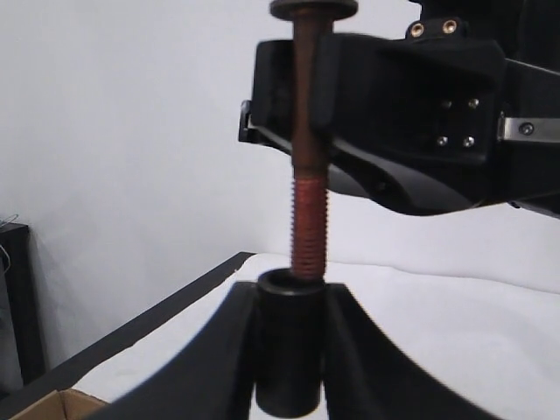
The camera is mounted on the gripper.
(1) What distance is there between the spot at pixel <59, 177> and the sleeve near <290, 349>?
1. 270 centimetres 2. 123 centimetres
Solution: 2.
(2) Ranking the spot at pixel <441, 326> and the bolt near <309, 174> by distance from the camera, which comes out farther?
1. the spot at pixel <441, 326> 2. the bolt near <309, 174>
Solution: 1.
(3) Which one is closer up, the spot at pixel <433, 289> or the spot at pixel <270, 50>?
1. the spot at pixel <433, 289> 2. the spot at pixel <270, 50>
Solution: 2.
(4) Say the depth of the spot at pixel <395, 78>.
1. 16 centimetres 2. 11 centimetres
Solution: 2.
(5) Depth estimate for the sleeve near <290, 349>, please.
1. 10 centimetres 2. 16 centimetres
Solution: 1.
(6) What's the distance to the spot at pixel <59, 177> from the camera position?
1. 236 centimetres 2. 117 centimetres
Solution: 2.
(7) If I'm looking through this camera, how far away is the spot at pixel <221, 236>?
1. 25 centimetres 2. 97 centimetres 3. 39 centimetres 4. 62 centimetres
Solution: 2.
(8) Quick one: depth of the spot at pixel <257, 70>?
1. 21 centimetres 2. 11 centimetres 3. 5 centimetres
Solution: 2.
